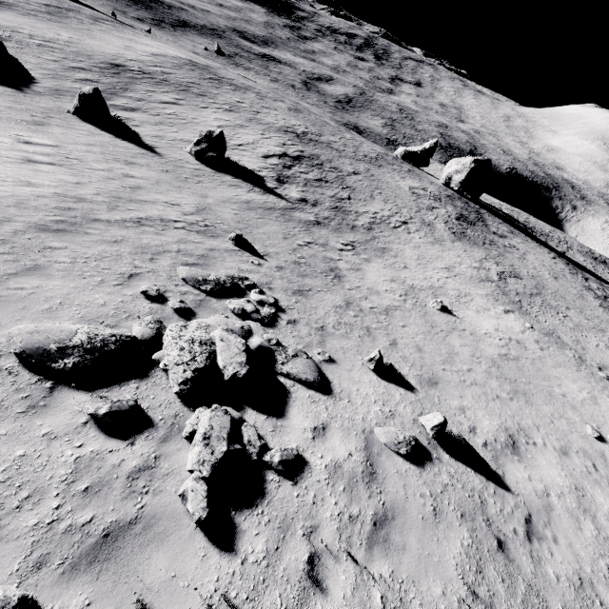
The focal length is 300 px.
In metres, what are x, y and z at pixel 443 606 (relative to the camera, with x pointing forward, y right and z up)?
(4.66, 2.13, -4.62)

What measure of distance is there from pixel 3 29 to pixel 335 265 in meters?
46.4

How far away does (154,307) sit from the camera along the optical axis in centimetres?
816

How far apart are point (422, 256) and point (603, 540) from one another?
18.6m

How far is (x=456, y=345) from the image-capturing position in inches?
525

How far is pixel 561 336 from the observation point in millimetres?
18984

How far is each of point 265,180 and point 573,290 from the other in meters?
30.7

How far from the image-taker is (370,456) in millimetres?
6539

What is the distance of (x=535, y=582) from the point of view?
5.63m

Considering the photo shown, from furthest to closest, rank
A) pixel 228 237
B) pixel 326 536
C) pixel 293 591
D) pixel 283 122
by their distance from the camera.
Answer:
pixel 283 122
pixel 228 237
pixel 326 536
pixel 293 591

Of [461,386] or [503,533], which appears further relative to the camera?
[461,386]

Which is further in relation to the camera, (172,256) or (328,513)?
(172,256)

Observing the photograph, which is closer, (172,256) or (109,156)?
(172,256)

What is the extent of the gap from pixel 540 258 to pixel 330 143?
97.5 feet

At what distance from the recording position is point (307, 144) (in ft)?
119

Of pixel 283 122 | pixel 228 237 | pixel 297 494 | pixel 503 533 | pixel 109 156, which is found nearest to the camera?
pixel 297 494

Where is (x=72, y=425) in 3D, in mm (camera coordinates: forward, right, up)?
(4895, -3724, -1950)

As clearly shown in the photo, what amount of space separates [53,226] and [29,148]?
907cm

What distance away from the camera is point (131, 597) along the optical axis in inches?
141

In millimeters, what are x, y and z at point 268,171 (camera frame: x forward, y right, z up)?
(26188, -3069, 11416)

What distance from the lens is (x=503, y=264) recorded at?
93.3 ft

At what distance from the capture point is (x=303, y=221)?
805 inches

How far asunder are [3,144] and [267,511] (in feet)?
65.0
